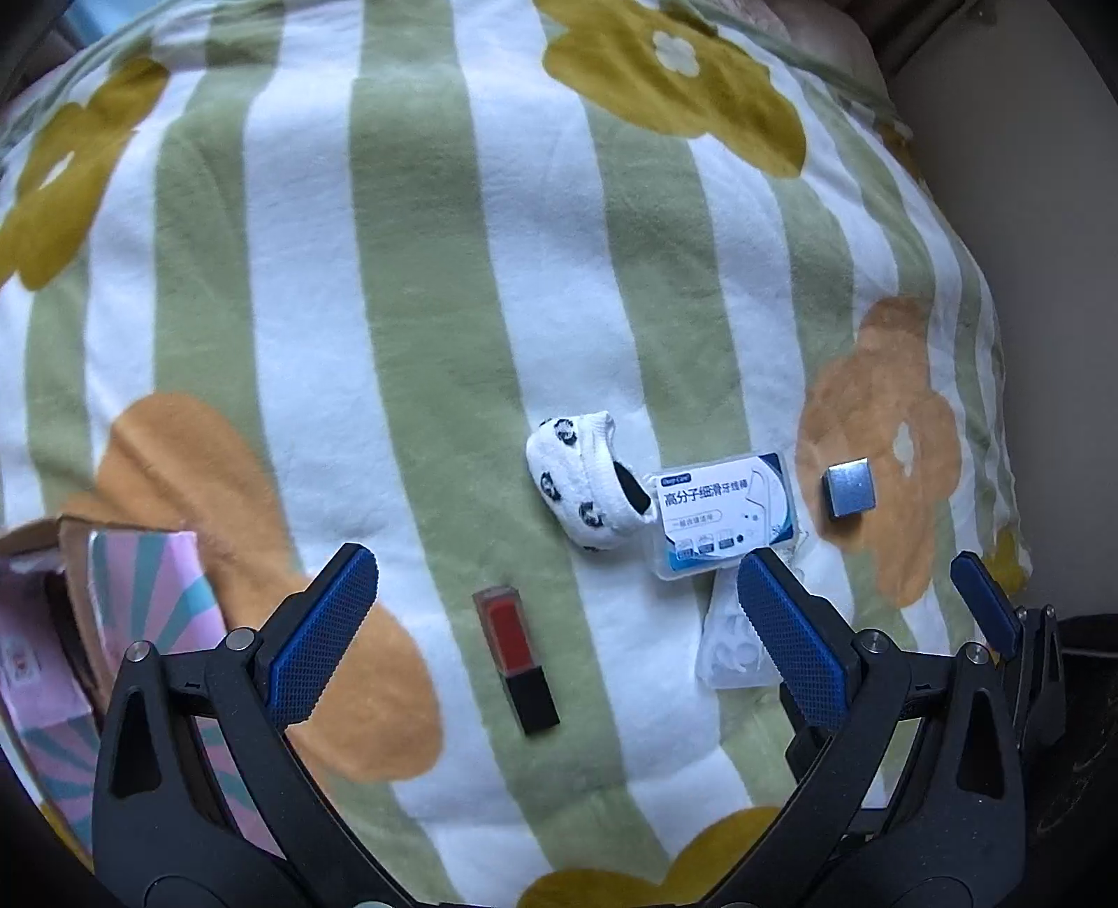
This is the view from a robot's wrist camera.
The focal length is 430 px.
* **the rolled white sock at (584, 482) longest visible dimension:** 0.073 meters.
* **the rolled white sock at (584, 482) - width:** 0.044 meters.
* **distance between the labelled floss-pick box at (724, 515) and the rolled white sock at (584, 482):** 0.081 meters.
